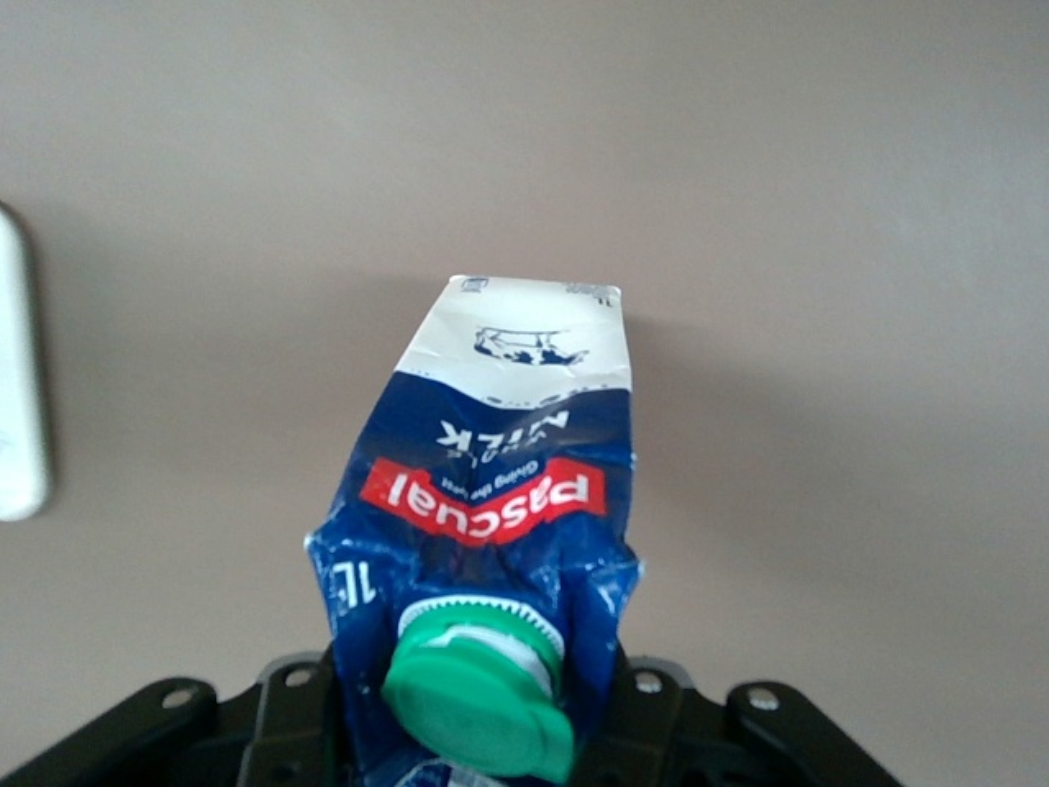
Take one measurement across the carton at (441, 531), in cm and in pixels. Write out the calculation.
Physical size ≈ 5.4 cm
Edges: (317, 531), (626, 531)
Apparent size = 626 - 317 = 309 px
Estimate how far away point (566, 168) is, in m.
0.368
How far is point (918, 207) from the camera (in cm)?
36.3
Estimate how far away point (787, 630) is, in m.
0.438
